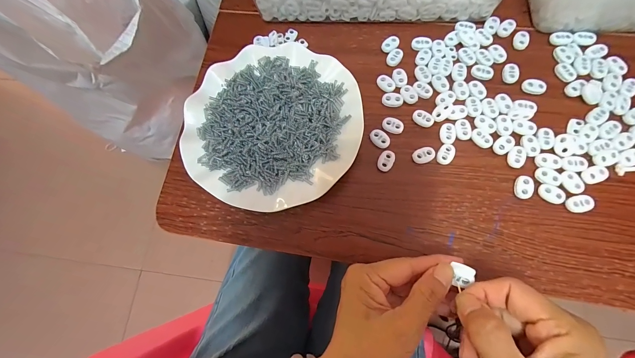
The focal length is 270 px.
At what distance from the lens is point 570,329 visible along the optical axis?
0.160 m

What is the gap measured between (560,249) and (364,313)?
0.652 ft

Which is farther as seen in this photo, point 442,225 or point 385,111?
point 385,111

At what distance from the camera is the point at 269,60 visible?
309 millimetres

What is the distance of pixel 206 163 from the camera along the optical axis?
277mm

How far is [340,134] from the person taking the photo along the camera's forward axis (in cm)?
27.9

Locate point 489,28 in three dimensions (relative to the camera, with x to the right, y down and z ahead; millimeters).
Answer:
(198, -173, 312)

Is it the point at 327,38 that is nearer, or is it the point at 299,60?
the point at 299,60

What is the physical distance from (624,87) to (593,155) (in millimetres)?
87

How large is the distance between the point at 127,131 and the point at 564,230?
0.741 metres

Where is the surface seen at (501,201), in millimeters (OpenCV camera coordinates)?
(180, 22, 265)

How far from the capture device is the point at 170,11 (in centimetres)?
47.8

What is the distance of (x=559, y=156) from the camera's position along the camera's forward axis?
264 mm

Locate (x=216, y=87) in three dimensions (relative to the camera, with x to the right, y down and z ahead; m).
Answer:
(-0.112, -0.102, 0.301)

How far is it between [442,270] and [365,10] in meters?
0.293

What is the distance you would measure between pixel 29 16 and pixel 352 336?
0.508m

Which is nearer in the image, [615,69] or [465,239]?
[465,239]

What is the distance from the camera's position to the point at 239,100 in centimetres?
29.4

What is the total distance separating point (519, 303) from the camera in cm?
18.4

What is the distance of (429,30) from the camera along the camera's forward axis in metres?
0.323

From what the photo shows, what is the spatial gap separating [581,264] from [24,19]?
2.127ft

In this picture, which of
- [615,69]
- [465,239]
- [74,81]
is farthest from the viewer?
[74,81]

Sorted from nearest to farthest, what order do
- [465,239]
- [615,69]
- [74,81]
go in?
[465,239] < [615,69] < [74,81]
